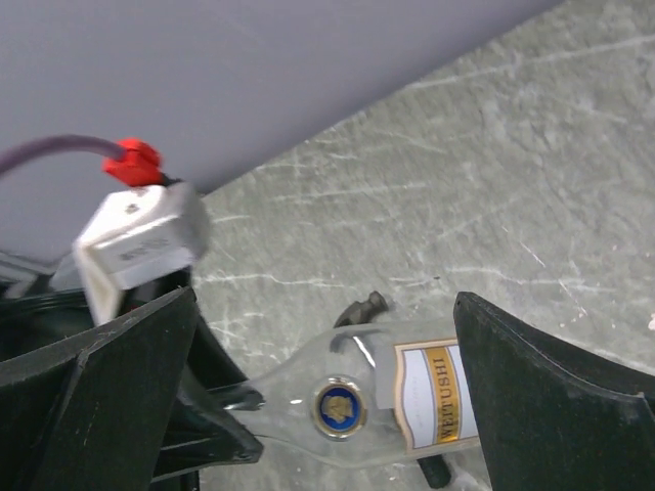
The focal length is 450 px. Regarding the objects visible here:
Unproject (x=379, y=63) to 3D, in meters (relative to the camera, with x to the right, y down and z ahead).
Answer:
(0.059, -0.208, 0.505)

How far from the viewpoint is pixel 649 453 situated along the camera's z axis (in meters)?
0.05

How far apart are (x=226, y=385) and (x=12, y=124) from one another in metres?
0.40

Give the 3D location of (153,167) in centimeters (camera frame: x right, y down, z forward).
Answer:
(-8.0, -3.6, 20.4)

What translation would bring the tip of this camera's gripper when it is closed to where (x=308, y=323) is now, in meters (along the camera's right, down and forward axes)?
(-0.017, 0.062, 0.306)

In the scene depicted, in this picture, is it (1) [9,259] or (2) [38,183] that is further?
(1) [9,259]

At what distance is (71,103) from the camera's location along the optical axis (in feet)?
1.56

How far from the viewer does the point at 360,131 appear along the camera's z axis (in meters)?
0.51

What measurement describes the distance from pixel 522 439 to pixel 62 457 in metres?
0.09

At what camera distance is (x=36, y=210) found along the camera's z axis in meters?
0.62

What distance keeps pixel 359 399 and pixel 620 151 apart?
0.30 meters

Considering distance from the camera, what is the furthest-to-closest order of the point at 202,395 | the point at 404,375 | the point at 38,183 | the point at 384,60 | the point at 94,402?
the point at 38,183, the point at 384,60, the point at 404,375, the point at 202,395, the point at 94,402

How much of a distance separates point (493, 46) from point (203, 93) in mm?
321

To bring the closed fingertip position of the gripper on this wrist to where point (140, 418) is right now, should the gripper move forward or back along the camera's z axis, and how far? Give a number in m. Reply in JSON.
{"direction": "back", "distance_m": 0.038}

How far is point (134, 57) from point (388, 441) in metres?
0.42

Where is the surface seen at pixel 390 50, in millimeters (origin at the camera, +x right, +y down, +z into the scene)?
(71, -218, 492)

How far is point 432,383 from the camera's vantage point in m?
0.26

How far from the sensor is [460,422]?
261 mm

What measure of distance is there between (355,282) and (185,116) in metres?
0.28

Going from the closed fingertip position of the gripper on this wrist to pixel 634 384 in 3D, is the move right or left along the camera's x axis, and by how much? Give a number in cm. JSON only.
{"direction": "right", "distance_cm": 5.0}

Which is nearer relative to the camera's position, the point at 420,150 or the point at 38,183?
the point at 420,150

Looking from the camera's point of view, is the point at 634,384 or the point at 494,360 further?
the point at 494,360

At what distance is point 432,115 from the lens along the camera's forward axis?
0.47 m

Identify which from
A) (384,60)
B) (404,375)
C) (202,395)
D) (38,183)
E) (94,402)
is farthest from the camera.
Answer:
(38,183)

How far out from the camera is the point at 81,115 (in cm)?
48.9

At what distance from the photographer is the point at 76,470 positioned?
8.6cm

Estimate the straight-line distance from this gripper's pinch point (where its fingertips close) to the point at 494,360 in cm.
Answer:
6.1
